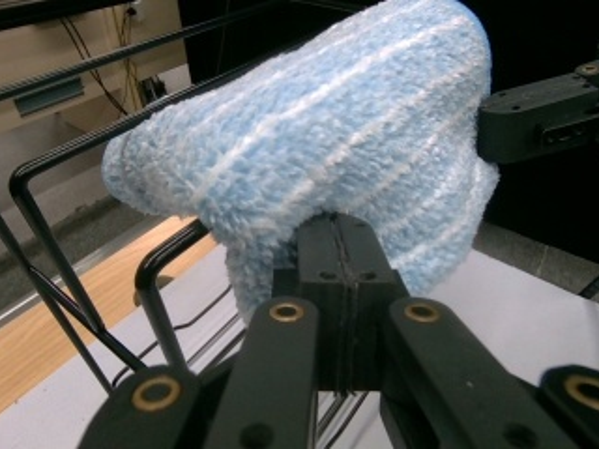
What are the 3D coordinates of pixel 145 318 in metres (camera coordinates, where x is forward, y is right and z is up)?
(0.373, -0.144, -0.088)

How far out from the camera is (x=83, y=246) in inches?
51.25

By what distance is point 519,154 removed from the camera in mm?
161

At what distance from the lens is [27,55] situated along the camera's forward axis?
1139 mm

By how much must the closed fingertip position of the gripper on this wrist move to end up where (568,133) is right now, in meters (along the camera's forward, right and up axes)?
(0.046, 0.098, 0.043)

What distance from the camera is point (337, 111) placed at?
0.11m

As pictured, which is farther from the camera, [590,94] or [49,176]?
[49,176]

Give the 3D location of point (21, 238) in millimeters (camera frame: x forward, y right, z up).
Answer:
(1301, -913, -46)

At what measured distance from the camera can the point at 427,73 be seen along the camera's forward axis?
0.14 meters

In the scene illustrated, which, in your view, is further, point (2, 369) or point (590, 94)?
point (2, 369)

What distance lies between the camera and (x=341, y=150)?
0.11 m

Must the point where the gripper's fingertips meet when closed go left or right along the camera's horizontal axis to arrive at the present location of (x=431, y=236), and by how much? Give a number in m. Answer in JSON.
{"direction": "right", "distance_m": 0.035}

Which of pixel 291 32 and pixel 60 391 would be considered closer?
pixel 60 391

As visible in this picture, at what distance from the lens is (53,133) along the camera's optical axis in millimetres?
1789

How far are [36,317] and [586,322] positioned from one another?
1.776 feet

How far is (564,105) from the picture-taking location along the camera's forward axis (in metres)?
0.15

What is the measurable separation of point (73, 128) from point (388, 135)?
206.1 cm

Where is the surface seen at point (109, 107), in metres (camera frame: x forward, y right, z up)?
(1.552, -0.739, 0.454)

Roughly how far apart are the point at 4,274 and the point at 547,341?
1.39m

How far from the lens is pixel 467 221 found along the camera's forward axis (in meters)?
0.14

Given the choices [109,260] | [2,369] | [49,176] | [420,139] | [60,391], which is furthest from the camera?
[49,176]

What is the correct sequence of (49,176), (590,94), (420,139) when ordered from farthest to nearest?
(49,176) → (590,94) → (420,139)

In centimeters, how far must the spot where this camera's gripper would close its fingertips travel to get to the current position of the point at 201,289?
31.4

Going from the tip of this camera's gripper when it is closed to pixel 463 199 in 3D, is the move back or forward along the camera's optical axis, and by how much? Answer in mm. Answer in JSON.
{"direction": "forward", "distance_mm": 25}

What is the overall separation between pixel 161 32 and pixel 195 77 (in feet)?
0.80

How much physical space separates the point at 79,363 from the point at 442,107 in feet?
1.13

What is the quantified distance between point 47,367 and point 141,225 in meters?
1.08
